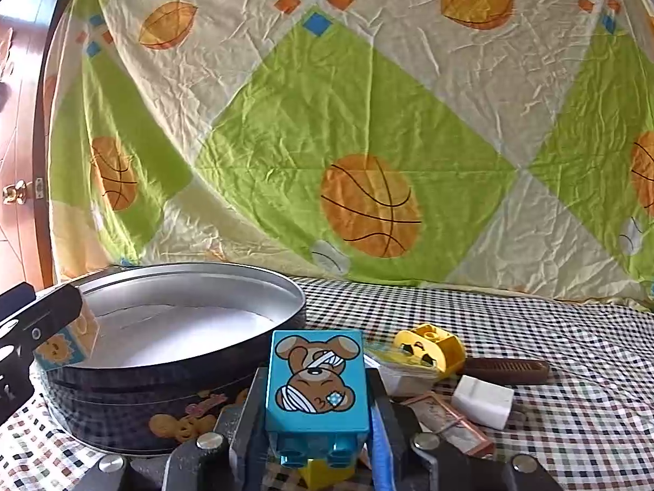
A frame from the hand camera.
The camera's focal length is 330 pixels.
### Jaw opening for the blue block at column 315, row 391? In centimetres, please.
3.1 centimetres

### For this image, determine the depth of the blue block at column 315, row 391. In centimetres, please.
10.0 centimetres

